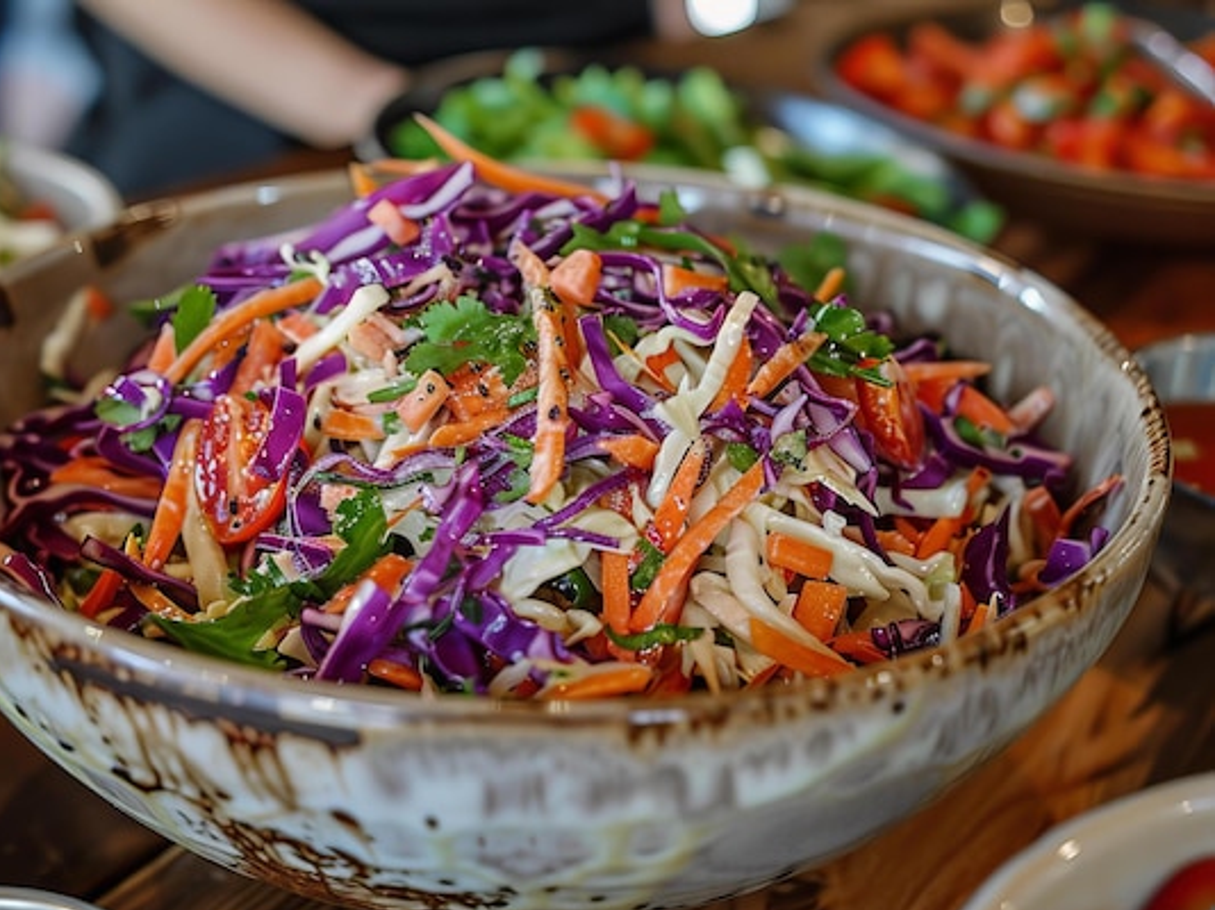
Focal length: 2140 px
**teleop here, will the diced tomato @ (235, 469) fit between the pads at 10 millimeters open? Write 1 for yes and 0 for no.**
0

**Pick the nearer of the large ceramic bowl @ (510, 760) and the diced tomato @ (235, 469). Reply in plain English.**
The large ceramic bowl is in front.

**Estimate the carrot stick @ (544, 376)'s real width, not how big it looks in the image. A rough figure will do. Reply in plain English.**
Somewhere near 7 millimeters.

